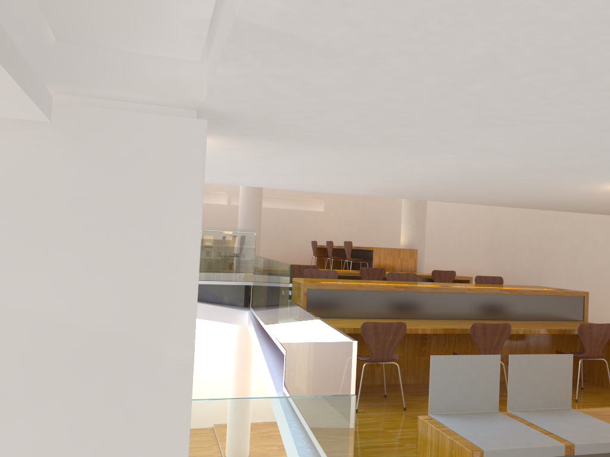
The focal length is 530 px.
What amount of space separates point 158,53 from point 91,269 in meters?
0.47

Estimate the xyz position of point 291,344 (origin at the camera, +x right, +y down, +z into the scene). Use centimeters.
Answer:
(-11, 98, 447)

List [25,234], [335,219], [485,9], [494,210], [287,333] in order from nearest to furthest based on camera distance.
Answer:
1. [485,9]
2. [25,234]
3. [287,333]
4. [494,210]
5. [335,219]

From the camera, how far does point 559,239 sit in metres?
8.02

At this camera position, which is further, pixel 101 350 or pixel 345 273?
pixel 345 273

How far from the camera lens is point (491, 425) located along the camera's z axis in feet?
9.30

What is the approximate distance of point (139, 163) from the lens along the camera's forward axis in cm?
114

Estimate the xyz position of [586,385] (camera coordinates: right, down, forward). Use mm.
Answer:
(2808, 1572, 5271)

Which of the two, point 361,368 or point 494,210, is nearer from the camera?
point 361,368

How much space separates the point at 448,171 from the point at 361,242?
10.4 meters

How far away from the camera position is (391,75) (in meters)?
0.90

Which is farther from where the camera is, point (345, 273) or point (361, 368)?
point (345, 273)

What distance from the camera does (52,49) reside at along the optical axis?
1053mm

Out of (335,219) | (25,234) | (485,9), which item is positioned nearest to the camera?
(485,9)

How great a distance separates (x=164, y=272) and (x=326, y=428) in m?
1.85

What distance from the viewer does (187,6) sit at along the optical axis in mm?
870

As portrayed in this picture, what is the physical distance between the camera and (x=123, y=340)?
1123 mm

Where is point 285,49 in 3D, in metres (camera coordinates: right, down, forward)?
(-0.03, -0.27, 0.81)

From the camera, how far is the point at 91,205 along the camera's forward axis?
1.11m

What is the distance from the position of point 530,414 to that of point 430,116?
2.54m

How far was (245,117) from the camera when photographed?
49.6 inches

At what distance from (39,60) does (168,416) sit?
78 cm

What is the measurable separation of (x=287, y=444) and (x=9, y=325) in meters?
1.88
